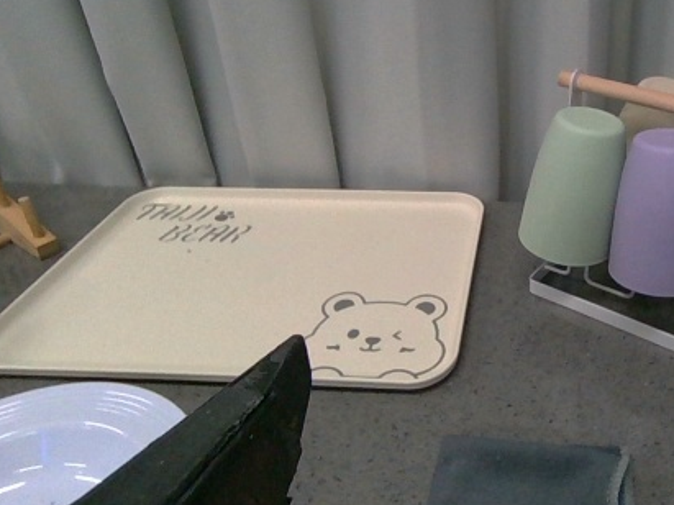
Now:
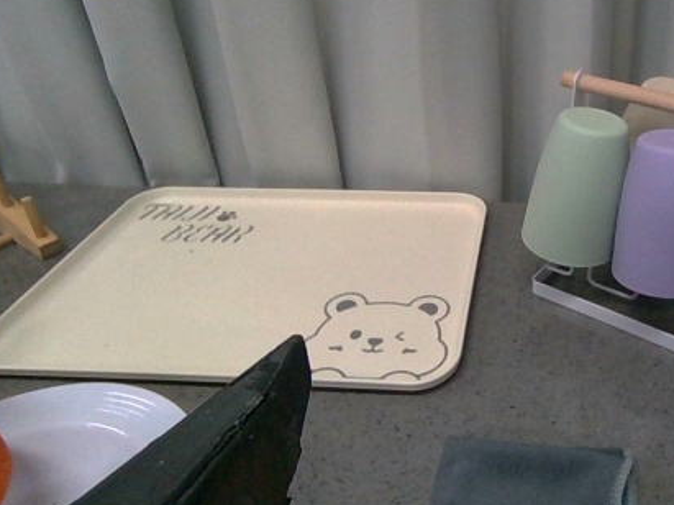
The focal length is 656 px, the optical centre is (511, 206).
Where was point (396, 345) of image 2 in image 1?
[393, 344]
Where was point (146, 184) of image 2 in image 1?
[144, 184]
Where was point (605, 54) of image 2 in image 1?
[602, 54]
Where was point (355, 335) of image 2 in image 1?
[352, 334]
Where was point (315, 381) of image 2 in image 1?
[314, 380]
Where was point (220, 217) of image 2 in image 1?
[218, 217]
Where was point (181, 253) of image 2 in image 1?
[179, 252]
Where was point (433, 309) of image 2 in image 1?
[431, 308]
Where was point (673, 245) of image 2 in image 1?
[669, 243]
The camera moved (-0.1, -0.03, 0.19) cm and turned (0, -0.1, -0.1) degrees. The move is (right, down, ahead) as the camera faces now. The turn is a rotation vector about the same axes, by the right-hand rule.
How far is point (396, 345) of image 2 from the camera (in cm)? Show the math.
Match in image 1: (393, 344)
Lens distortion: small
Corrected for the turn = (393, 344) rotated by (0, 0.1, 0.1) degrees = (394, 344)
Shift in x = 394 - 396 = -2 px, too small to triangulate
Estimated depth ≈ 50.7 cm
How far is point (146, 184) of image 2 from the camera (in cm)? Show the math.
Match in image 1: (144, 184)
Lens distortion: small
Corrected for the turn = (144, 184) rotated by (0, 0.1, 0.1) degrees = (146, 183)
Shift in y = 183 - 184 = -1 px, too small to triangulate
Estimated depth ≈ 75.2 cm
